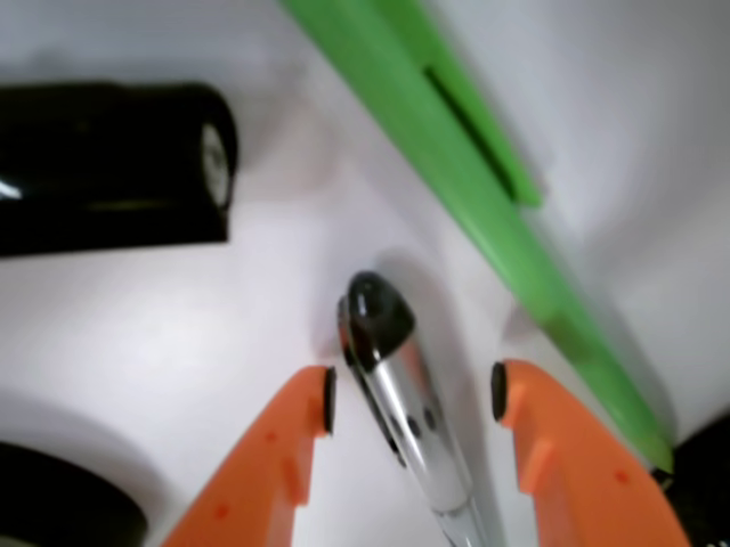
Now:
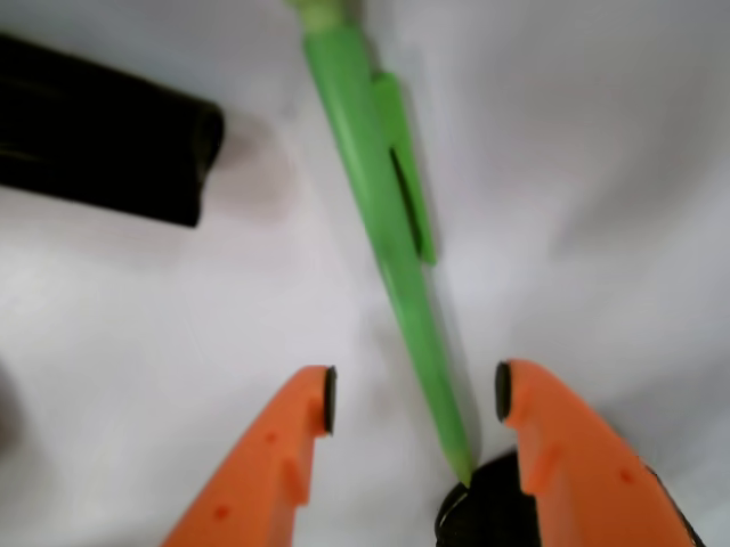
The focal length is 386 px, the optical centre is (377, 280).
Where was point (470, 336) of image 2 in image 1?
[617, 285]
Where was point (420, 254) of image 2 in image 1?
[514, 197]
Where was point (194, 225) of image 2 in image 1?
[225, 238]
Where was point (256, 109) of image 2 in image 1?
[262, 83]
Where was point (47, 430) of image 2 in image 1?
[187, 487]
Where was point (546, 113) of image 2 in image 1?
out of view
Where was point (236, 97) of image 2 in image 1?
[236, 76]
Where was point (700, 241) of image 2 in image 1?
out of view
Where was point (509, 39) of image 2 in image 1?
out of view
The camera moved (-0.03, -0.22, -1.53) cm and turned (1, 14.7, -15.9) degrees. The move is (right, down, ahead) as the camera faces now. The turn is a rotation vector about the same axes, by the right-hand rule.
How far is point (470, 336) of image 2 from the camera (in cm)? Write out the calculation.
Same point in image 1: (617, 285)
Lens distortion: small
Corrected for the turn = (617, 285) rotated by (-1, -14.7, 15.9) degrees = (488, 337)
Parallax in x = 488 - 470 = 18 px
Pixels from centre = 488 - 377 = 111 px
Depth = (focal length × move right - pixels from centre × move ahead) / parallax = (386 × (-0.03) - 111 × (-1.53)) / 18 = (-11.58 - (-169.83)) / 18 = 158.25 / 18 = 8.8 cm
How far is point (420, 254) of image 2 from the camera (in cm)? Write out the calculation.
Same point in image 1: (514, 197)
Lens distortion: small
Corrected for the turn = (514, 197) rotated by (-1, -14.7, 15.9) degrees = (426, 234)
Parallax in y = 234 - 254 = -20 px
Pixels from centre = 234 - 280 = -46 px
Depth = (focal length × move down - pixels from centre × move ahead) / parallax = (386 × (-0.22) - (-46) × (-1.53)) / (-20) = (-84.92 - 70.38) / (-20) = -155.3 / (-20) = 7.8 cm
